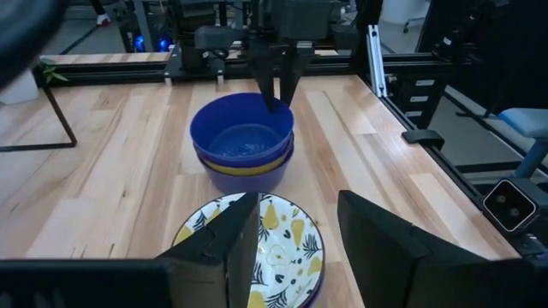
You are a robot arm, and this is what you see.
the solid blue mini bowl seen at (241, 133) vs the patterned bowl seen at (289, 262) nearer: patterned bowl
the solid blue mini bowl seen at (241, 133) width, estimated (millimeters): 115
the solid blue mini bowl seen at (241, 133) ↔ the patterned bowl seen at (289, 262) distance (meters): 0.176
